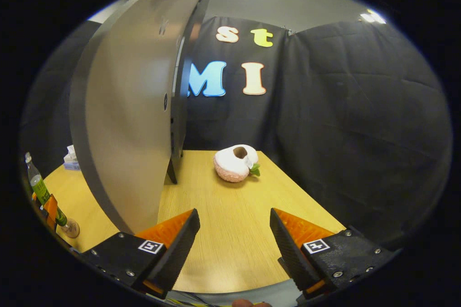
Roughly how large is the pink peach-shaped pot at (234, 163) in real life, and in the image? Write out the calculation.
Actual size ≈ 16.6 cm
Edges: (215, 170), (258, 156)
Apparent size = sqrt((258 - 215)^2 + (170 - 156)^2) = 45 px
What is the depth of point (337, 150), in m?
0.652
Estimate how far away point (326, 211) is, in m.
0.360
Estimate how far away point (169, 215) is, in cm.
32.8
